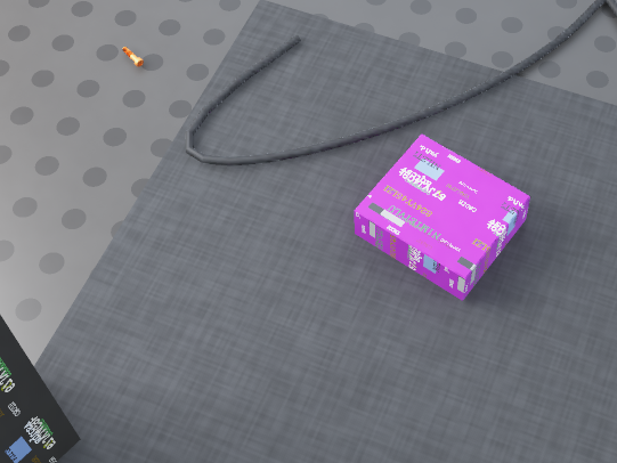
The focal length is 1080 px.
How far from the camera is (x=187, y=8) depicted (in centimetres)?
80.8

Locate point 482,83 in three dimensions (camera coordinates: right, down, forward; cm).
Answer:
(12.2, -10.4, 74.9)

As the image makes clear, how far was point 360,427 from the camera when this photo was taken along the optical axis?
0.63m

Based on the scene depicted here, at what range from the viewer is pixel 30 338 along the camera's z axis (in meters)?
0.67

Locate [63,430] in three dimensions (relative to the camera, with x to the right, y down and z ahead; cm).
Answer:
(-13.6, 11.1, 60.9)

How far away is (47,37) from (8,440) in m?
0.34

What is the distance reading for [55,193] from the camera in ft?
2.38

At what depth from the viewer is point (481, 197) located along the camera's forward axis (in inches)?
26.42

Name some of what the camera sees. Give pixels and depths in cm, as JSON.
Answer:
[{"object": "box", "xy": [441, 216], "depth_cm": 66.5}]

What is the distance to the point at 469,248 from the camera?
25.68 inches

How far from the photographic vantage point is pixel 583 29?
77.9 centimetres

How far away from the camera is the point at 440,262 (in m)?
0.65
